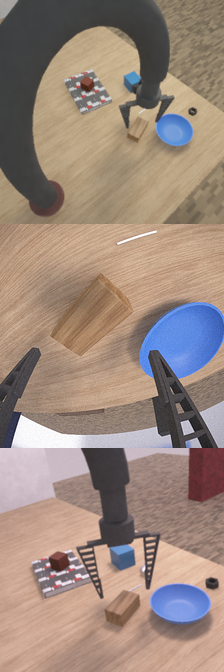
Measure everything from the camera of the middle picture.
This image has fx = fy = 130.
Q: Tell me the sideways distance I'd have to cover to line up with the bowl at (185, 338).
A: 11.4 cm right or so.
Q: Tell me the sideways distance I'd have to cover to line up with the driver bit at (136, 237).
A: 3.6 cm right or so.
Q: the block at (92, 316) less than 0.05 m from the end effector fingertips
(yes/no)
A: yes
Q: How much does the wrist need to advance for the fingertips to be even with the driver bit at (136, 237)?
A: About 5.3 cm.
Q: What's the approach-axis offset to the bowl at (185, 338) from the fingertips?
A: The bowl at (185, 338) is 5.4 cm ahead.
